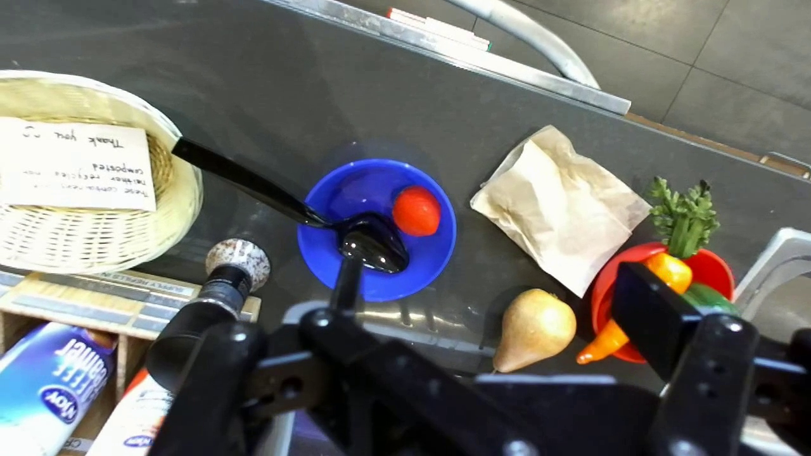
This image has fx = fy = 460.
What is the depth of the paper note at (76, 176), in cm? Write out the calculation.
Actual span ≈ 7.6 cm
Edge pixels: (75, 208), (80, 123)
Apparent span = √((80 - 75)² + (208 - 123)²) = 85 px
Depth = focal length × actual span / apparent span = 460 × 7.6 / 85 = 41.1 cm
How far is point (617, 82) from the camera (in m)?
1.289
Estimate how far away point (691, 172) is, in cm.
44.9
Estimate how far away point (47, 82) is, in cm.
33.6
